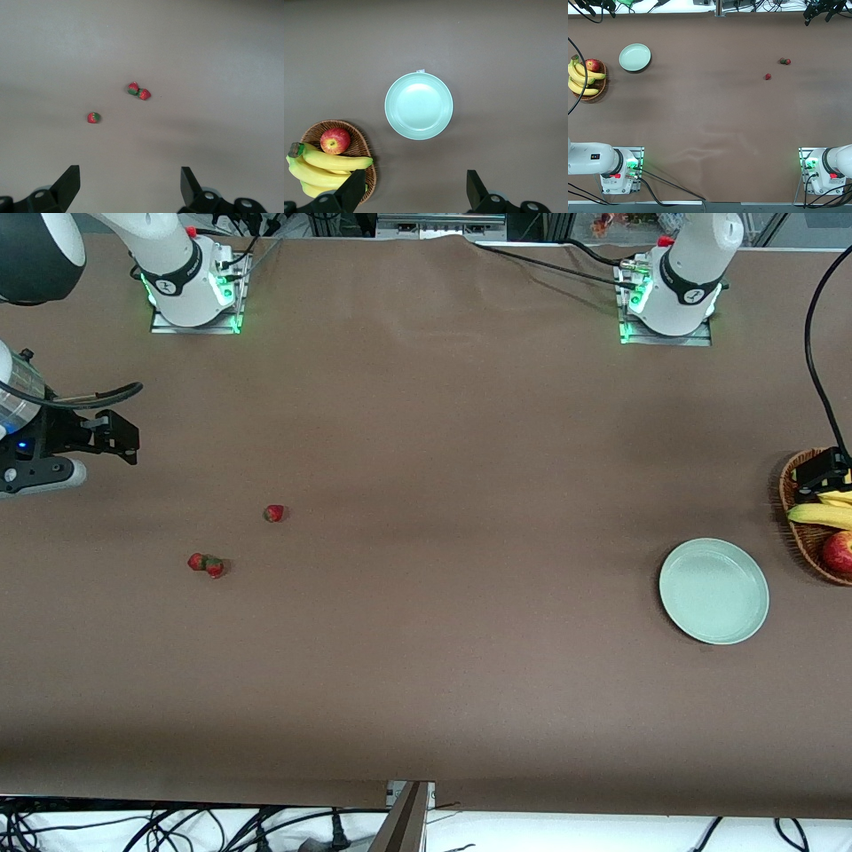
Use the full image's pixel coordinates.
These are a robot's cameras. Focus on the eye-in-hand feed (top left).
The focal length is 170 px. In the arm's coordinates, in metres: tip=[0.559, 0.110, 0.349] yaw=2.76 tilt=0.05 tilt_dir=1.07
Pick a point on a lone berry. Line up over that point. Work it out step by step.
Lone berry: at (93, 117)
Where the gripper would land: (138, 108)
Offset right in the image ≈ -0.131 m
Offset up in the image ≈ -0.022 m
Image right, in the arm's axes = (cos(yaw), sin(yaw)) = (cos(2.76), sin(2.76)) = (-0.928, 0.372)
Image up, in the arm's axes = (-sin(yaw), cos(yaw)) = (-0.372, -0.928)
Move = offset right × image right + offset up × image up = -0.131 × (-0.928, 0.372) + (-0.022) × (-0.372, -0.928) = (0.130, -0.028) m
Target = tip + move = (0.559, 0.110) + (0.130, -0.028) = (0.689, 0.082) m
Length of the move = √(0.130² + (-0.028)²) = 0.133 m
Lined up before the move (within 0.02 m)? 0.133 ≥ 0.02, so no
